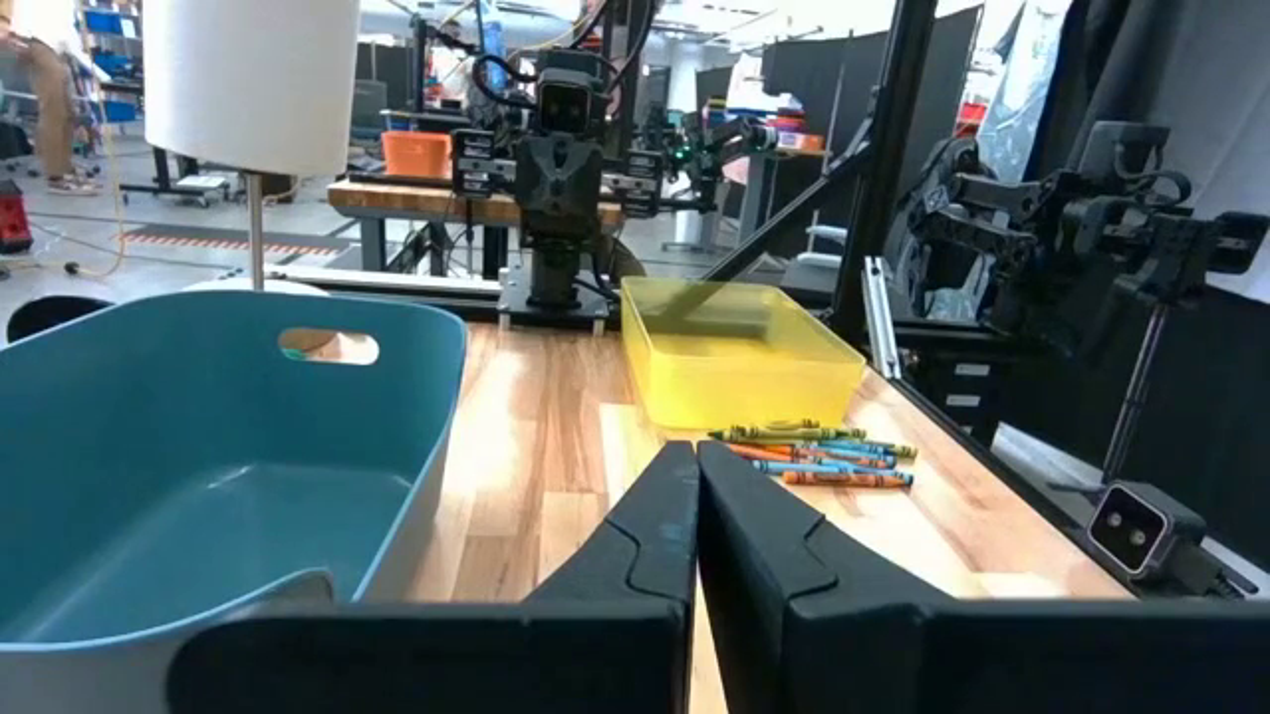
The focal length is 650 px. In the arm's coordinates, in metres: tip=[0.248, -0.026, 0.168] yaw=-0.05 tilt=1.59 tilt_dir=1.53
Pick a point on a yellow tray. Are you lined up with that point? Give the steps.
Yellow tray: at (768, 377)
Spot straight below the gripper: below the image
Error right in the image ≈ 0.105 m
Error up in the image ≈ 0.400 m
Image right, in the arm's axes = (cos(yaw), sin(yaw)) = (cos(-0.05), sin(-0.05)) = (0.999, -0.050)
Image up, in the arm's axes = (-sin(yaw), cos(yaw)) = (0.050, 0.999)
Move = error right × image right + error up × image up = 0.105 × (0.999, -0.050) + 0.400 × (0.050, 0.999) = (0.125, 0.394) m
New position = tip + move = (0.248, -0.026) + (0.125, 0.394) = (0.373, 0.368) m
Distance to move = √(0.125² + 0.394²) = 0.413 m
Lined up (within 0.02 m)? 0.413 ≥ 0.02, so no
